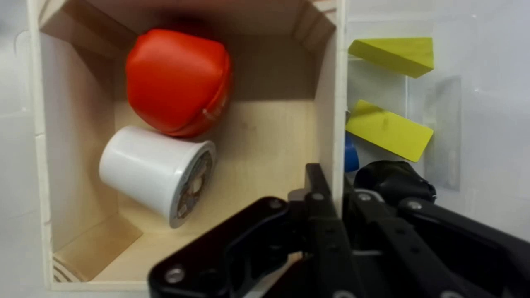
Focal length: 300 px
Question: What depth would a depth sensor at the camera report for the white pod cup @ (155, 174)? Give it in millimeters.
Answer: roughly 141mm

Question: Can I get the width of the red soft ball @ (178, 82)? Give it in millimeters.
Answer: roughly 46mm

Question: Please determine how far apart the red soft ball @ (178, 82) and the wooden box @ (265, 136) are. Give it in millimeters.
Answer: roughly 63mm

Question: distance from camera to the red soft ball @ (178, 82)? Give it in millimeters.
Answer: roughly 132mm

